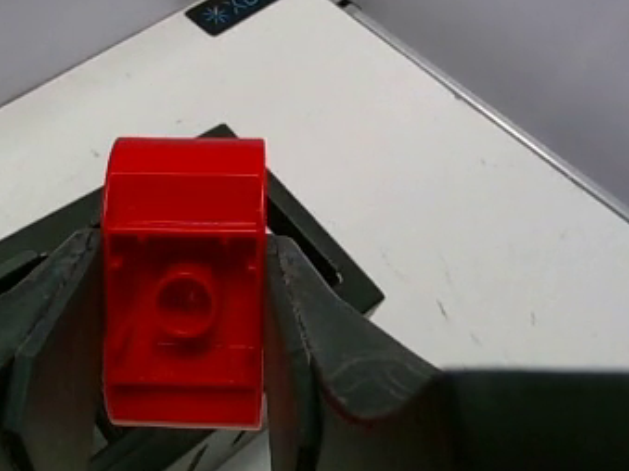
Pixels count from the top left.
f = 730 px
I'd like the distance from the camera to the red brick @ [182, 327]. Around 13.7 cm
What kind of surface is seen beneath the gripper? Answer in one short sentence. It is a flat white surface with a few small dark marks.
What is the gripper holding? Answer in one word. Brick
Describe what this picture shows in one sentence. A dark gripper holds a glossy red toy-style brick, with its hollow side facing the camera, above a pale surface.
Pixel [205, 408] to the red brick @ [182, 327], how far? Around 1.6 cm
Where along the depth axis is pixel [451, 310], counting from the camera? Around 47.2 cm
